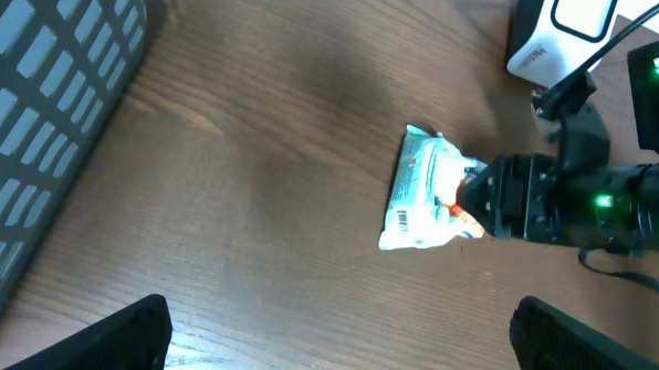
depth at the surface at column 574, row 296 (metres): 0.382
the surface at column 453, row 225 depth from viewpoint (metres): 0.332
closer one (the surface at column 460, row 185, the surface at column 94, row 87): surface at column 94, row 87
3D distance between the surface at column 450, row 257 and the surface at column 533, row 255 (metres): 0.101
more distant of the surface at column 533, row 255 / the surface at column 144, row 342: surface at column 533, row 255
distance from camera to the surface at column 450, row 257 (metres): 0.360
